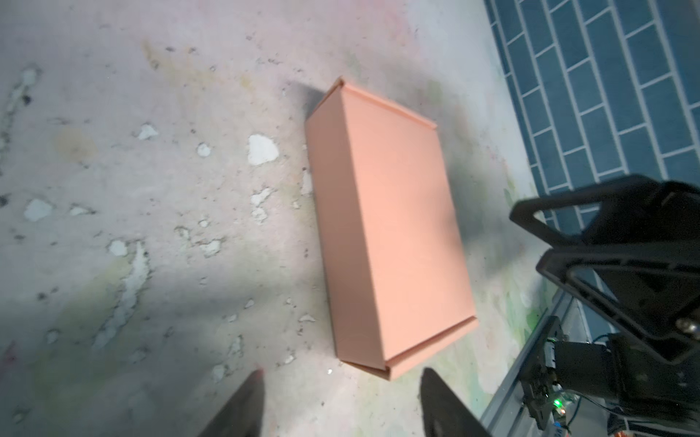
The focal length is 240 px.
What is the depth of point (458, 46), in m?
0.40
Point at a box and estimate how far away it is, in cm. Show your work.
Position in the image: (397, 278)
Opposite edges: (371, 94), (411, 367)
Span in pixels = sqrt((411 - 371)**2 + (367 - 94)**2) = 276 px
Physical span ~ 15.0 cm
Distance from the camera = focal length * physical span / span in pixels = 240 * 15.0 / 276 = 13.0 cm
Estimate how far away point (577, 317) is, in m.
0.55
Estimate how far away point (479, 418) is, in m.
0.24
